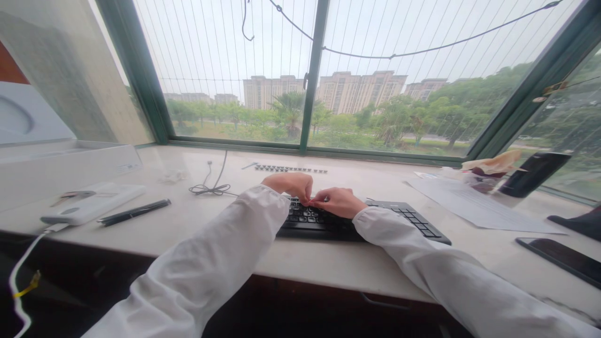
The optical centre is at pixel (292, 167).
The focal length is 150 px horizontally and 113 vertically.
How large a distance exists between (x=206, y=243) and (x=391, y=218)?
27.9cm

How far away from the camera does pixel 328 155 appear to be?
0.881 metres

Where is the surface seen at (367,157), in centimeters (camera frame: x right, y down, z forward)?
(45.2, -8.4, 87.9)

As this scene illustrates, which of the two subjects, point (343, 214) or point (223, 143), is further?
point (223, 143)

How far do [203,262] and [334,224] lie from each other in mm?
234

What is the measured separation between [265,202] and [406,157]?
963mm

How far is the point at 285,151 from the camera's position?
0.911 meters

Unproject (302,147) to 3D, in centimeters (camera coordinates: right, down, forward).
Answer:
(5.4, -15.9, 84.0)

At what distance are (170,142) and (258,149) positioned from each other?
61.7 centimetres

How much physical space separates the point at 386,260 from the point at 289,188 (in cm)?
22.7

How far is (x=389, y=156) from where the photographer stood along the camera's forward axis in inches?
33.48

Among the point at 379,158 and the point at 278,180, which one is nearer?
the point at 278,180

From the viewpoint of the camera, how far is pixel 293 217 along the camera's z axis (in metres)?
0.316

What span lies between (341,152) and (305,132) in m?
0.275

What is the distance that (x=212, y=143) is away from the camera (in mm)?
946

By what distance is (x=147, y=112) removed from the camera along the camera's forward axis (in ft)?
2.843

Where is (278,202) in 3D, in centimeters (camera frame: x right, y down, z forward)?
(-2.3, 7.2, 23.6)

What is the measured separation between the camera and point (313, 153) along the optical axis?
881 mm

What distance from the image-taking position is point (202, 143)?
0.959 m

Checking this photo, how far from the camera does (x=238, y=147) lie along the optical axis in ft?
3.053
